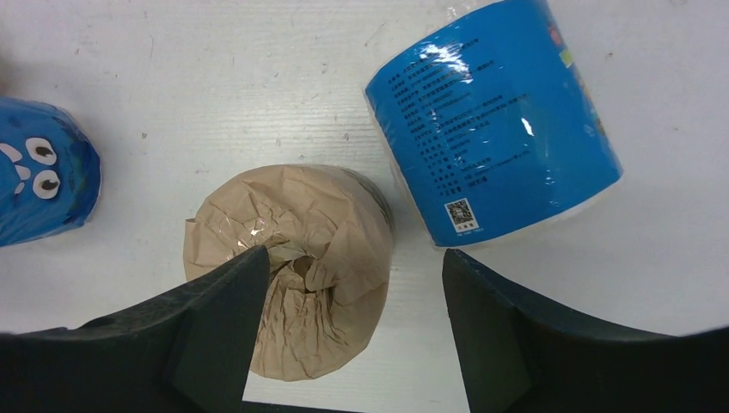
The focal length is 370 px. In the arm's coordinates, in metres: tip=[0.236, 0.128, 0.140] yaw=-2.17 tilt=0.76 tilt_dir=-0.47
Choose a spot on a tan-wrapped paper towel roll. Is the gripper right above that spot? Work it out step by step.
Tan-wrapped paper towel roll: pixel (309, 211)
Going straight down, the gripper lands at: (359, 243)
Gap right in the image ≈ -0.023 m
Gap up in the image ≈ 0.013 m
Image right, in the arm's axes = (cos(yaw), sin(yaw)) = (cos(-2.17), sin(-2.17)) = (-0.564, -0.826)
Image up, in the arm's axes = (-sin(yaw), cos(yaw)) = (0.826, -0.564)
Move = gap right * image right + gap up * image up = -0.023 * (-0.564, -0.826) + 0.013 * (0.826, -0.564) = (0.024, 0.012) m
Goal = tip + move = (0.236, 0.128) + (0.024, 0.012) = (0.260, 0.140) m
Distance to move = sqrt(0.024^2 + 0.012^2) = 0.027 m
Lined up (within 0.02 m)? 0.027 >= 0.02, so no
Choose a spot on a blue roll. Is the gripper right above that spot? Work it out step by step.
Blue roll: pixel (484, 112)
Going straight down, the gripper lands at: (359, 243)
Gap right in the image ≈ 0.055 m
Gap up in the image ≈ 0.058 m
Image right, in the arm's axes = (cos(yaw), sin(yaw)) = (cos(-2.17), sin(-2.17)) = (-0.564, -0.826)
Image up, in the arm's axes = (-sin(yaw), cos(yaw)) = (0.826, -0.564)
Move = gap right * image right + gap up * image up = 0.055 * (-0.564, -0.826) + 0.058 * (0.826, -0.564) = (0.017, -0.078) m
Goal = tip + move = (0.236, 0.128) + (0.017, -0.078) = (0.253, 0.050) m
Distance to move = sqrt(0.017^2 + (-0.078)^2) = 0.080 m
Lined up (within 0.02 m)? 0.080 >= 0.02, so no
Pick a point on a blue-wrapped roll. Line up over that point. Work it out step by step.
Blue-wrapped roll: pixel (49, 157)
Going straight down, the gripper lands at: (359, 243)
Gap right in the image ≈ -0.230 m
Gap up in the image ≈ 0.039 m
Image right, in the arm's axes = (cos(yaw), sin(yaw)) = (cos(-2.17), sin(-2.17)) = (-0.564, -0.826)
Image up, in the arm's axes = (-sin(yaw), cos(yaw)) = (0.826, -0.564)
Move = gap right * image right + gap up * image up = -0.230 * (-0.564, -0.826) + 0.039 * (0.826, -0.564) = (0.162, 0.168) m
Goal = tip + move = (0.236, 0.128) + (0.162, 0.168) = (0.398, 0.296) m
Distance to move = sqrt(0.162^2 + 0.168^2) = 0.233 m
Lined up already (within 0.02 m)? 0.233 >= 0.02, so no
